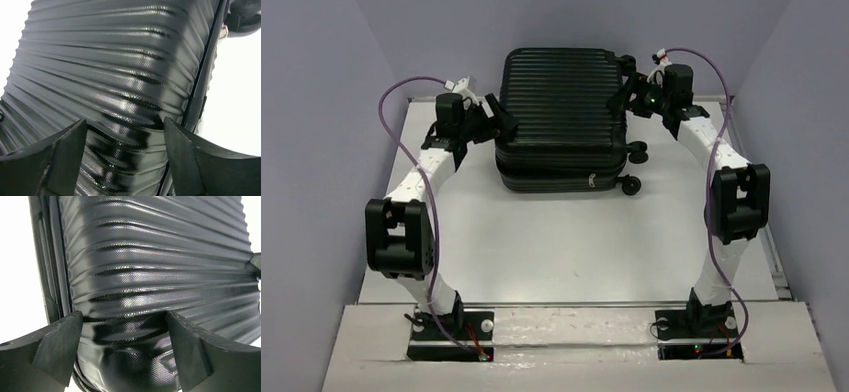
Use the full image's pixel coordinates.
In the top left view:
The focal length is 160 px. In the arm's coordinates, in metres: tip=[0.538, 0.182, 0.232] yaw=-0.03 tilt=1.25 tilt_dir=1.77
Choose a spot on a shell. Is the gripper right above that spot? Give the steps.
Shell: pixel (106, 73)
Where the gripper would land: (125, 120)
Gap right in the picture ≈ -0.010 m
Gap up in the picture ≈ 0.044 m
Picture right, in the arm's axes = (cos(yaw), sin(yaw)) = (cos(-0.03), sin(-0.03)) = (1.000, -0.030)
Picture up, in the arm's axes = (-sin(yaw), cos(yaw)) = (0.030, 1.000)
Move = gap right × picture right + gap up × picture up = -0.010 × (1.000, -0.030) + 0.044 × (0.030, 1.000) = (-0.009, 0.044) m
New position = tip + move = (0.538, 0.182) + (-0.009, 0.044) = (0.529, 0.226) m
Length of the move = √((-0.009)² + 0.044²) = 0.045 m
Lined up (within 0.02 m)? 0.045 ≥ 0.02, so no
